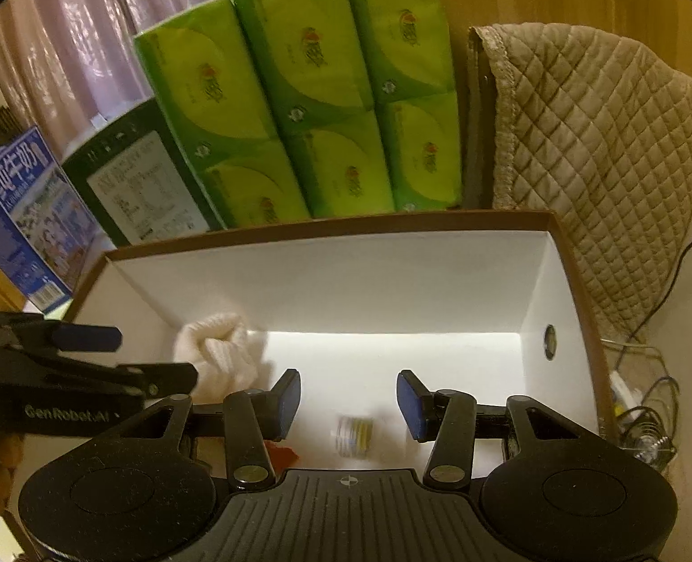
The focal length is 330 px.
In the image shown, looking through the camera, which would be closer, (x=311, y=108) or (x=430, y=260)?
(x=430, y=260)

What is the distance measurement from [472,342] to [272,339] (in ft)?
0.54

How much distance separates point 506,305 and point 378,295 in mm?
89

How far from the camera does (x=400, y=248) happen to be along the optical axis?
18.7 centimetres

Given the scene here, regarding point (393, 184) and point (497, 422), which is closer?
point (497, 422)

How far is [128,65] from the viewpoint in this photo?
36.47 inches

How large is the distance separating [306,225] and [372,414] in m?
0.14

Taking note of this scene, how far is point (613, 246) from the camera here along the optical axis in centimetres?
39.8

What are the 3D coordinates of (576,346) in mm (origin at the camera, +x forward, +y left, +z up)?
(122, -102, -28)

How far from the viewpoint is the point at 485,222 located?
0.538ft

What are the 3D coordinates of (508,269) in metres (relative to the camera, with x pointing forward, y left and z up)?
(0.184, -0.097, 0.008)

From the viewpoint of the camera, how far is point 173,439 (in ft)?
0.21

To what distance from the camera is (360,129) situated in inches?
10.54

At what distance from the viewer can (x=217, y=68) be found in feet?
0.66

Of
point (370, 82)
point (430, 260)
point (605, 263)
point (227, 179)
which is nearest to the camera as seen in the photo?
point (430, 260)

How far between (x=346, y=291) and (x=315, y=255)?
0.04m

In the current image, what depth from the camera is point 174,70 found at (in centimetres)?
19.1

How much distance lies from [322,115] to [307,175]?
5.7 centimetres

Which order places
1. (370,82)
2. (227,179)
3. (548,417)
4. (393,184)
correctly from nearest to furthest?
(548,417)
(370,82)
(227,179)
(393,184)

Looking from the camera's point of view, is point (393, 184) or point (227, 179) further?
point (393, 184)

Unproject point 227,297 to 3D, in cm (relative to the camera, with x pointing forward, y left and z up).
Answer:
(25.6, 9.5, -1.3)

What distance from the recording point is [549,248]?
15.8 centimetres

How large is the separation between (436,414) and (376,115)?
0.25 meters
